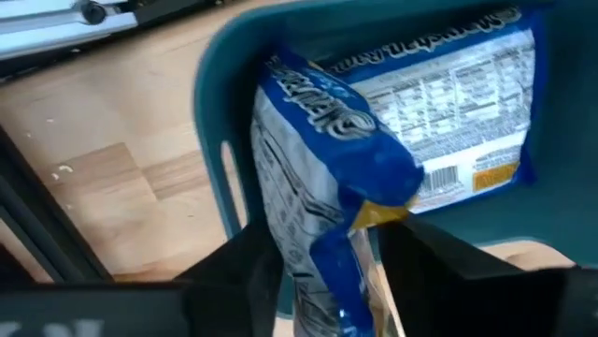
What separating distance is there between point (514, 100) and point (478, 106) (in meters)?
0.022

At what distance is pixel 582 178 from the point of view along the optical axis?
0.577 ft

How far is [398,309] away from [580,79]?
17.4cm

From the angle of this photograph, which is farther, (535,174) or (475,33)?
(535,174)

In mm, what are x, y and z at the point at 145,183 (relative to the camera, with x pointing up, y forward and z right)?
(-9, 198, -101)

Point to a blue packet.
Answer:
(318, 168)

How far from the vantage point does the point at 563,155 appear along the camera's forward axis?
18.3cm

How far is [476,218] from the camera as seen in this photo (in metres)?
0.189

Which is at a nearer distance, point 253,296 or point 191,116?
point 253,296

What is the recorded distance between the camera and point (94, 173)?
0.632 ft

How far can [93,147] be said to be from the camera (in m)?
0.187

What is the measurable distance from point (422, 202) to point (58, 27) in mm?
204

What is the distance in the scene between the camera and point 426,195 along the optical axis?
0.173 metres

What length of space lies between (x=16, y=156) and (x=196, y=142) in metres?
0.103

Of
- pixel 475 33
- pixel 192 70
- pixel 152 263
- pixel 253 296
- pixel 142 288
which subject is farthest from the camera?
pixel 152 263

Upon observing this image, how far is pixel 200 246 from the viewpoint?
219 millimetres

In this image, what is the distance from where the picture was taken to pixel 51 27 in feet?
0.448

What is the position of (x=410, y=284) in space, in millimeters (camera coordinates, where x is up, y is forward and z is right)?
(-29, 76, 28)
